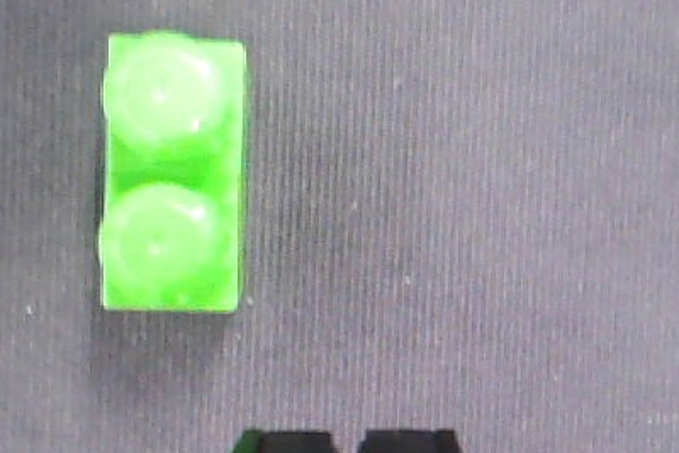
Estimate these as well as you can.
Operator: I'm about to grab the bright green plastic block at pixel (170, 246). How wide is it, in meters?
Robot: Looks like 0.031 meters.
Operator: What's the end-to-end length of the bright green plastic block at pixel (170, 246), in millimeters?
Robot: I make the bright green plastic block at pixel (170, 246) about 61 millimeters.
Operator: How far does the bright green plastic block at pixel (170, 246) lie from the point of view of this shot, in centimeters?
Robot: Its depth is about 18.2 centimeters.
